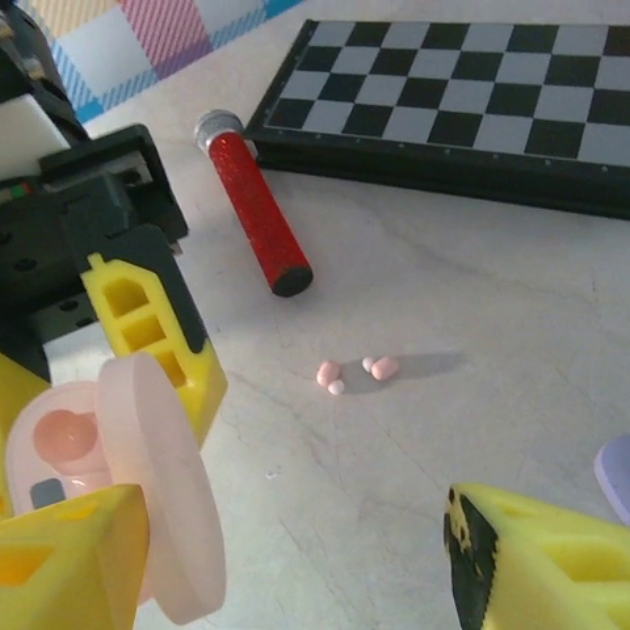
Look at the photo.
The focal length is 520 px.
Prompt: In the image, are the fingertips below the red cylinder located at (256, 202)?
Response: yes

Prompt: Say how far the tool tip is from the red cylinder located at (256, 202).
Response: 15.8in

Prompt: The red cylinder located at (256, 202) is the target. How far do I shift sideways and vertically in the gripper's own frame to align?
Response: 1.2in to the left and 1.6in down

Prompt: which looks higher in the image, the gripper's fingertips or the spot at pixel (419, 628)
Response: the gripper's fingertips

